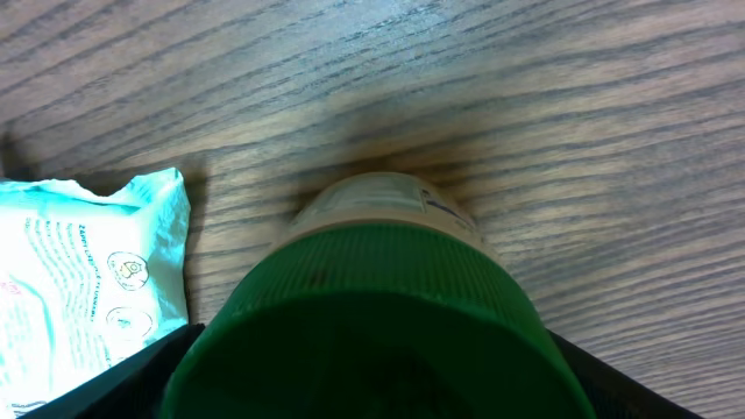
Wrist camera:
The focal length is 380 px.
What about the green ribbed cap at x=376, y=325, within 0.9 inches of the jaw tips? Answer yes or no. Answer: No
